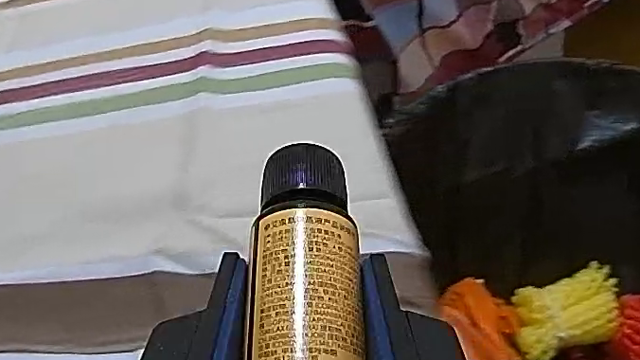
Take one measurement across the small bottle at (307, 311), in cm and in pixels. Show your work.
Real size ~ 2.1 cm
Opposite edges: (249, 311), (362, 311)
Size in pixels = 362 - 249 = 113 px
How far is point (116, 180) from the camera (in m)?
0.22
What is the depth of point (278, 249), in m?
0.11
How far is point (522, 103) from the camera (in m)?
0.36
